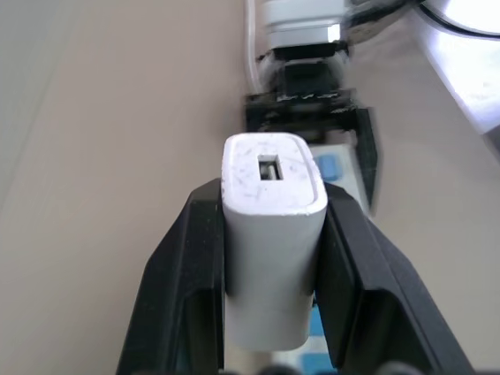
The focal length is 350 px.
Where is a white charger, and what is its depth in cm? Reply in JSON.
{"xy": [268, 242], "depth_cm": 7.1}
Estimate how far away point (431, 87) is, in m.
0.300
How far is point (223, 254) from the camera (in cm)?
6.4
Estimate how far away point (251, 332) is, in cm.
8.6
